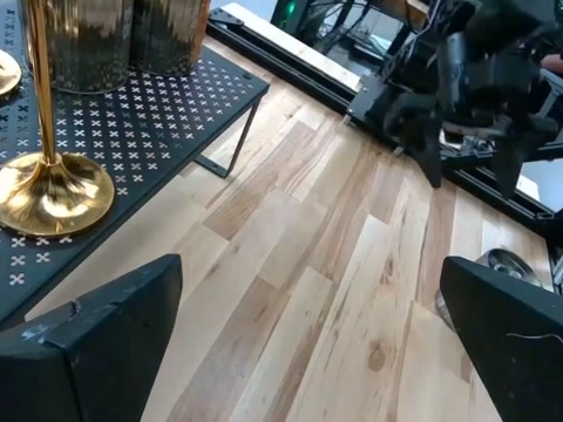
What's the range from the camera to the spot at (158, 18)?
30.6 cm.
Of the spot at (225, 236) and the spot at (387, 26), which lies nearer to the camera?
The spot at (225, 236).
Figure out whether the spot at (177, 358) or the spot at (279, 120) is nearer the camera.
The spot at (177, 358).
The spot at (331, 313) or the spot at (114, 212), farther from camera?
The spot at (331, 313).
